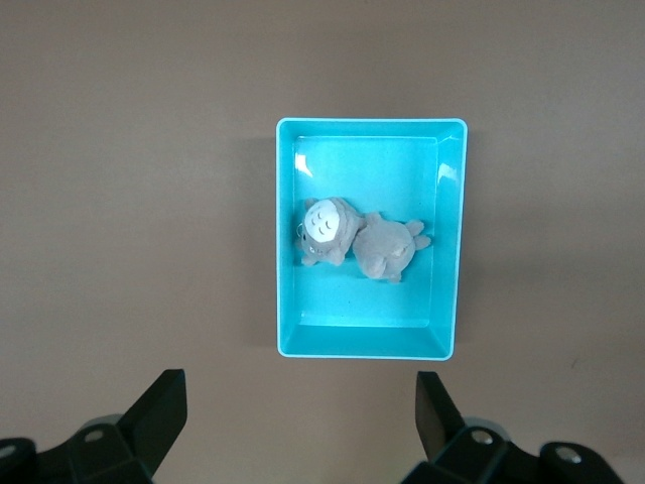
**Question:** How far away does the spot at x=375, y=322 sit from the point where this was shot (inches)? No need to be exact. Digits only.
**Answer:** 25

**Question:** What is the depth value of the spot at x=102, y=112 (inches)? No need to be exact. Digits only.
**Answer:** 24

**Question:** Calculate the distance from the spot at x=291, y=228 to the spot at x=571, y=358. [inches] No need to be exact. Digits only.
**Answer:** 20

**Question:** depth of the spot at x=291, y=228
[inches] No need to be exact. Digits only.
**Answer:** 24

**Question:** Estimate the true distance between the spot at x=120, y=314 and the spot at x=620, y=289. [inches] No need to be exact. Digits only.
**Answer:** 32

**Question:** How far does the camera sit from the spot at x=571, y=358 (inches)? No need to be exact. Digits only.
**Answer:** 25

